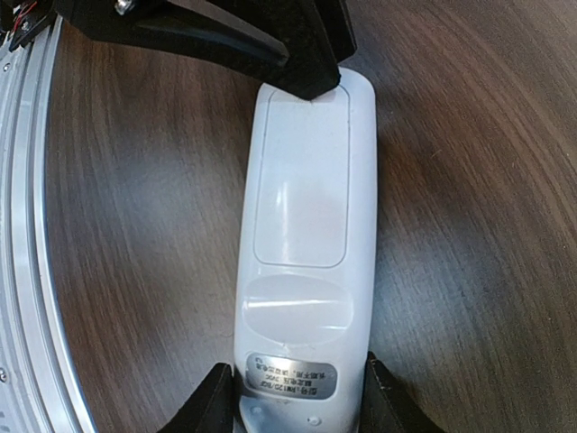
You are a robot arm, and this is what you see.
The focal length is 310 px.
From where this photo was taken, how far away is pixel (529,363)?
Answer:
I'd say 8.4 centimetres.
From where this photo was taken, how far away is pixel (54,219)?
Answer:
I'd say 13.4 centimetres.
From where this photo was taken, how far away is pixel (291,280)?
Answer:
I'd say 8.6 centimetres.
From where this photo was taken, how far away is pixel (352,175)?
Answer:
I'd say 9.1 centimetres.
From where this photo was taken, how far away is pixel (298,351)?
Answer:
I'd say 8.1 centimetres.
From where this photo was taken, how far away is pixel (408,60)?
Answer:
I'd say 11.9 centimetres.
